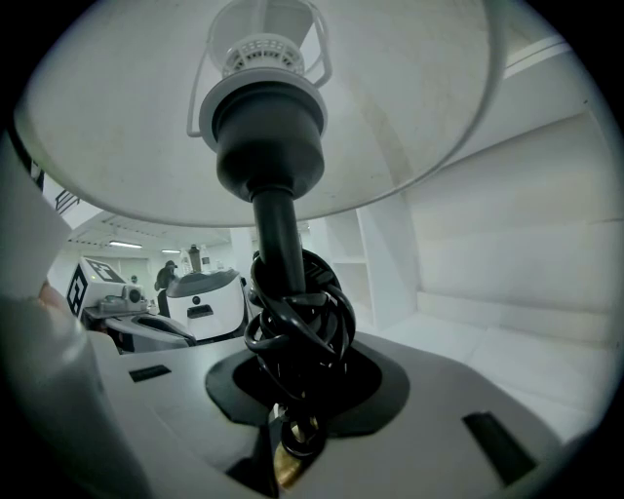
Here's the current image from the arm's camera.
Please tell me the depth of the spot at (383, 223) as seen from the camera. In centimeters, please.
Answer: 46.3cm
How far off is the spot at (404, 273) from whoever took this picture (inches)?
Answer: 19.0in
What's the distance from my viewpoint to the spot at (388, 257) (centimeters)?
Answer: 46.1cm
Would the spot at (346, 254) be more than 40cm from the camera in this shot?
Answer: Yes
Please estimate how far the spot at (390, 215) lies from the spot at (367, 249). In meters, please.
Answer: 0.166m
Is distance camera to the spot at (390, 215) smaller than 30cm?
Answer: No
